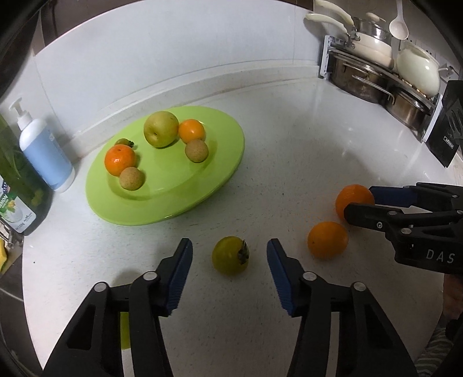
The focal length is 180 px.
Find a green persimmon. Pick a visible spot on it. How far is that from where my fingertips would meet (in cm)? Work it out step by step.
Where the fingertips would meet: at (228, 243), depth ≈ 13.1 cm
Green persimmon: at (230, 255), depth ≈ 11.8 cm
Ahead = object depth - fingertip depth = 11.8 - 13.1 = -1.3 cm
Right of the fingertips ≈ 0.1 cm
Down from the fingertips ≈ 0.5 cm
Total distance = √(ahead² + right² + down²) = √((-1.3)² + 0.1² + 0.5²) = 1.4 cm
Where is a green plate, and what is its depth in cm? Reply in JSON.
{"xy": [220, 177], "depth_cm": 17.0}
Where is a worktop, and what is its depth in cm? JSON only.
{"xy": [304, 139], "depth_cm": 23.1}
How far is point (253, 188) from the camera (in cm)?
18.4
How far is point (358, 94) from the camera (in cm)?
35.7
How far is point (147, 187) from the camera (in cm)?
18.7
